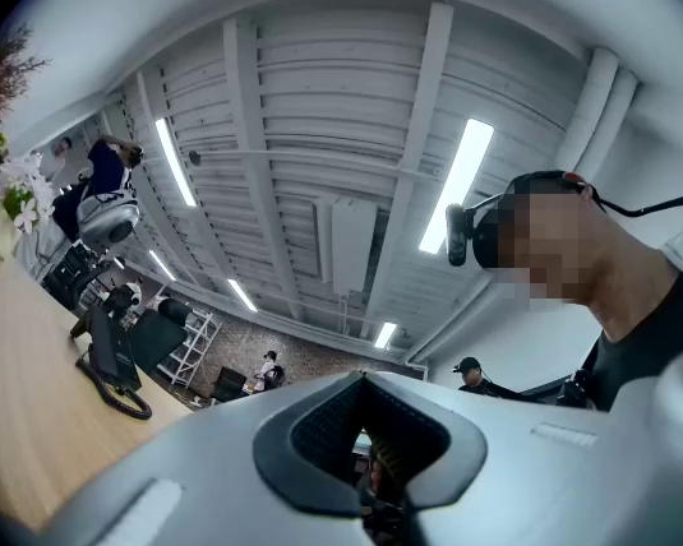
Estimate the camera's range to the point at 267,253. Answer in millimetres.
3476 mm
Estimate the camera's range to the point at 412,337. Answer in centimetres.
411.2 cm
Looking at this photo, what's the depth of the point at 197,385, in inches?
138.1 in
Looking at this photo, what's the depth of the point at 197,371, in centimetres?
370.5 cm
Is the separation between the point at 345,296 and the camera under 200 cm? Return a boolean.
false
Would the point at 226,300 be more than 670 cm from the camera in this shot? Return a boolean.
false
